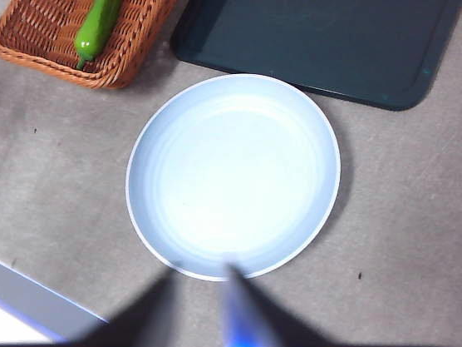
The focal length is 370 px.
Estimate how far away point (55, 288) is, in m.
0.388
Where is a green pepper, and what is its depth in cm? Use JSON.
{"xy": [91, 37], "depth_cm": 42.6}
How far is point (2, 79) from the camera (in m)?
0.502
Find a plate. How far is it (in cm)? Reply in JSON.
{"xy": [233, 171], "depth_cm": 36.5}
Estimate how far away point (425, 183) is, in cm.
31.2
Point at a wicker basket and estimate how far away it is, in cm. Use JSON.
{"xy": [34, 32], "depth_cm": 46.9}
